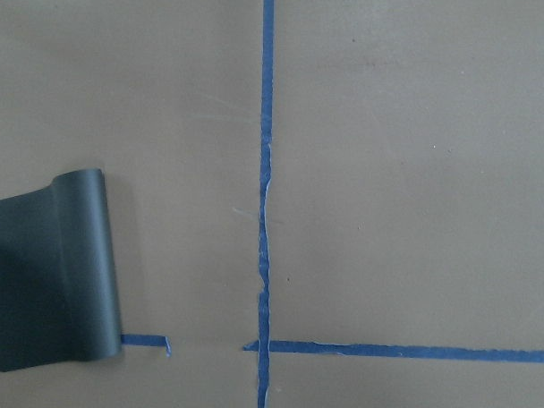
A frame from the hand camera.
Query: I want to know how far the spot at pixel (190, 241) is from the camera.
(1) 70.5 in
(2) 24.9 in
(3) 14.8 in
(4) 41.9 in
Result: 3
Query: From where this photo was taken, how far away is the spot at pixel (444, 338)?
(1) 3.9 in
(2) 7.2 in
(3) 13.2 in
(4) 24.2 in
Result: 3
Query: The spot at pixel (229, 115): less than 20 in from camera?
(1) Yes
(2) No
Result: 1
